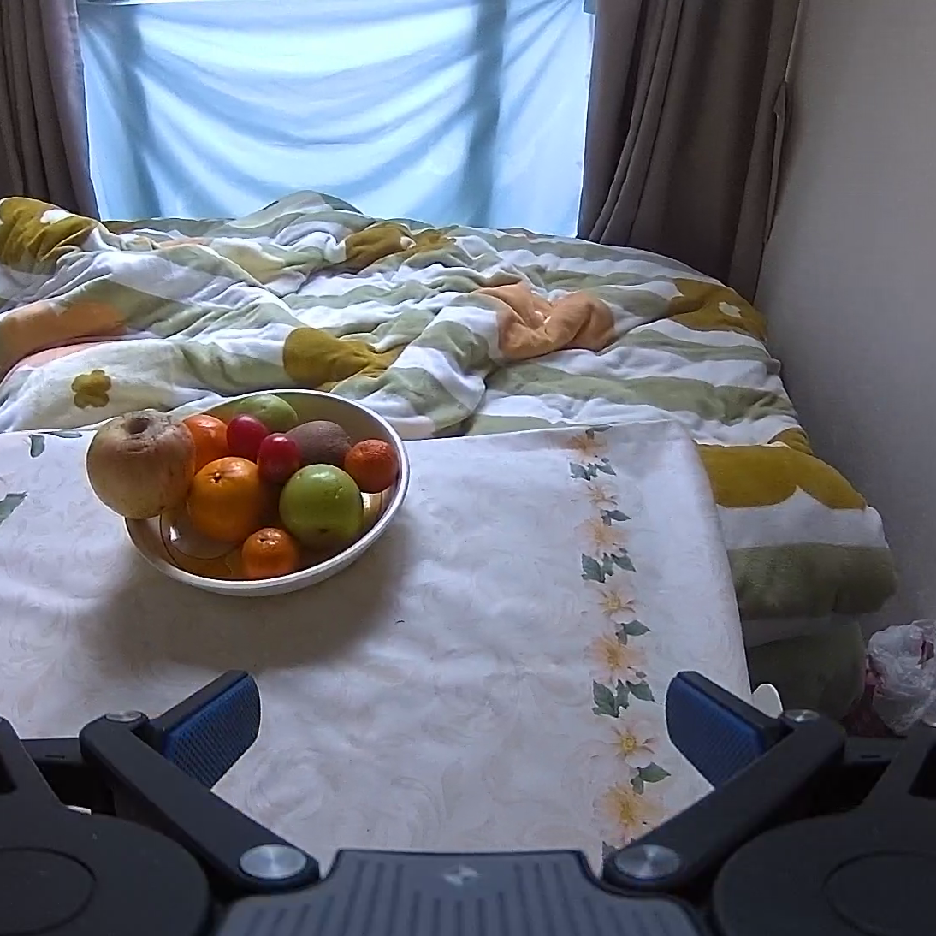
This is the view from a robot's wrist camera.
Prompt: If air were blown at the green apple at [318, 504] from the photo's middle outward, which way would the green apple be pushed, left or right?
Response: left

Prompt: If you kept only the pixel columns with index above width / 2, would the green apple still be visible?
Response: no

